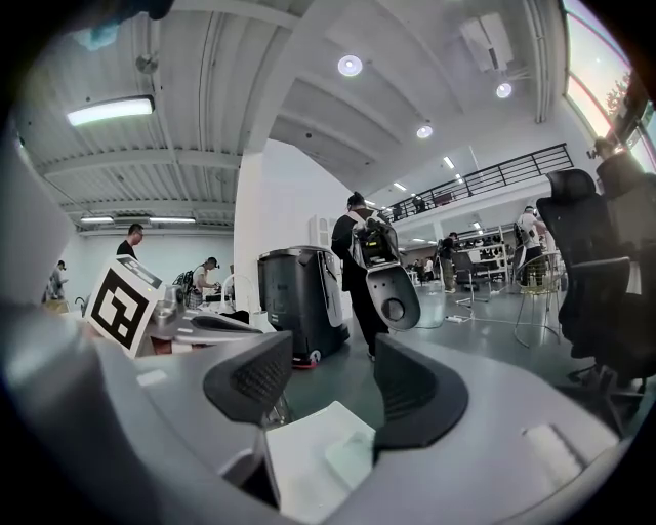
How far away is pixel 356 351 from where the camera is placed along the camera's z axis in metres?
1.341

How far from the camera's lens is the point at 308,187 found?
9.311ft

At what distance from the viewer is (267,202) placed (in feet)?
7.290

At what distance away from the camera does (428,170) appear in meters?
5.435

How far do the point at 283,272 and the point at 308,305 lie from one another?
33.9 centimetres

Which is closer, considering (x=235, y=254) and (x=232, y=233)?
(x=235, y=254)

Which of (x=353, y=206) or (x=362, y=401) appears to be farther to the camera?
(x=353, y=206)

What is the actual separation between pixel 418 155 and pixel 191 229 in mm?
7941

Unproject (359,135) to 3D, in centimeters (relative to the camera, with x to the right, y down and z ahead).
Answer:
(100.9, -445.3, 468.4)

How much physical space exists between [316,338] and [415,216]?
5.269 meters

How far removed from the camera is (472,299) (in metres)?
2.281

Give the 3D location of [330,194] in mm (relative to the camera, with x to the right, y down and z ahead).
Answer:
(-16, -1388, 3170)

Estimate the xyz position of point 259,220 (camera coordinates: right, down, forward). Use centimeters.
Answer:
(-75.1, -40.1, 152.0)

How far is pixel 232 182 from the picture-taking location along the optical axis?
236.0 centimetres

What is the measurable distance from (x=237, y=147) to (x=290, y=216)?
1.325 m

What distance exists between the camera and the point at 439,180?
6011mm

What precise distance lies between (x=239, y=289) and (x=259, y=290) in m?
0.203

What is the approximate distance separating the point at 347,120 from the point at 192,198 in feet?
16.476

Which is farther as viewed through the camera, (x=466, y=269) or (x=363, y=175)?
(x=363, y=175)

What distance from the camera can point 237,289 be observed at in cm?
136.1

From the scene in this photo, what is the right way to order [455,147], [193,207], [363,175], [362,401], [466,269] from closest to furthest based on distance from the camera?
[362,401] → [466,269] → [193,207] → [455,147] → [363,175]

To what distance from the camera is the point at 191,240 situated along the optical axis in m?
3.413

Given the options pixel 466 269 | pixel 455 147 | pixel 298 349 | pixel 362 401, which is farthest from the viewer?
pixel 455 147
